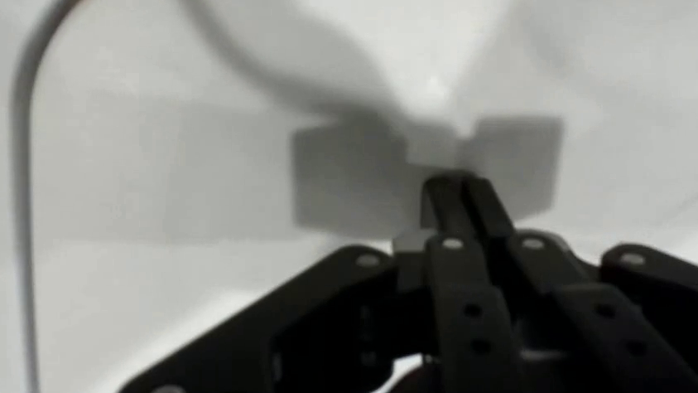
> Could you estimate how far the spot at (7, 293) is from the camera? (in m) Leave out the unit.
0.172
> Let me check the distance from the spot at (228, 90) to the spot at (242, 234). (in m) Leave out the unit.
0.043
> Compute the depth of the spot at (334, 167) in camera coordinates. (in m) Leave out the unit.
0.168
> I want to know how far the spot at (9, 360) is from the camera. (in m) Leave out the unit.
0.183
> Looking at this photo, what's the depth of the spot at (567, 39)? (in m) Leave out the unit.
0.160
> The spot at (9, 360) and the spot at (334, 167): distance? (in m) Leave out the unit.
0.112
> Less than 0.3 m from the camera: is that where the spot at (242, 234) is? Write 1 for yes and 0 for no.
1
